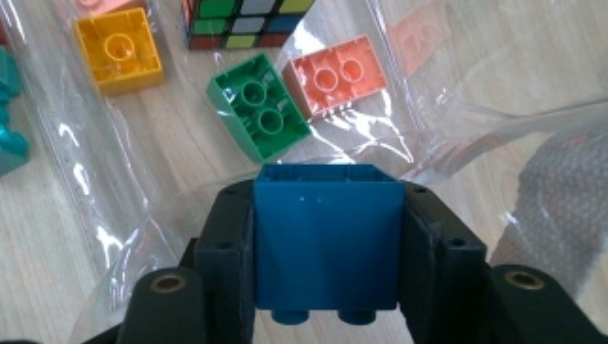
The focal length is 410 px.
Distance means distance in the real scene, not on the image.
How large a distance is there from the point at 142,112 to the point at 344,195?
0.16 metres

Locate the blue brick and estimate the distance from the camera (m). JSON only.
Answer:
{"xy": [327, 235], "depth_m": 0.086}

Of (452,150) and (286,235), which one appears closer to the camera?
(286,235)

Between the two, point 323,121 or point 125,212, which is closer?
point 125,212

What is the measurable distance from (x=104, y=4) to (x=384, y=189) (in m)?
0.17

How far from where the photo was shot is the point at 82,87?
203 mm

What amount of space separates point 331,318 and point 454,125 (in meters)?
0.14

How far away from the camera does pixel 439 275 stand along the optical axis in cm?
7.0

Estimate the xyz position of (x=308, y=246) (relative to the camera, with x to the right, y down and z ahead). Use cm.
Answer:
(0.1, 1.6, 8.6)

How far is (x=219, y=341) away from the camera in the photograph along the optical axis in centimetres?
7.0

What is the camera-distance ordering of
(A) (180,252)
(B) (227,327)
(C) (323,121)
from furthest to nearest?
1. (C) (323,121)
2. (A) (180,252)
3. (B) (227,327)

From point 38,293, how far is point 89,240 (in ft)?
0.11

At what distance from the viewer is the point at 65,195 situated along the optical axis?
19.6cm

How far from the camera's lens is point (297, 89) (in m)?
0.21

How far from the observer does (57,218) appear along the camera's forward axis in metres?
0.19

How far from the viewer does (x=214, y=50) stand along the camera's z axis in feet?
0.73

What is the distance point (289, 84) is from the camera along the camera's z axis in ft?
0.72

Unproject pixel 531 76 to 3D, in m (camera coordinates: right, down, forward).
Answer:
(0.153, -0.064, 0.283)
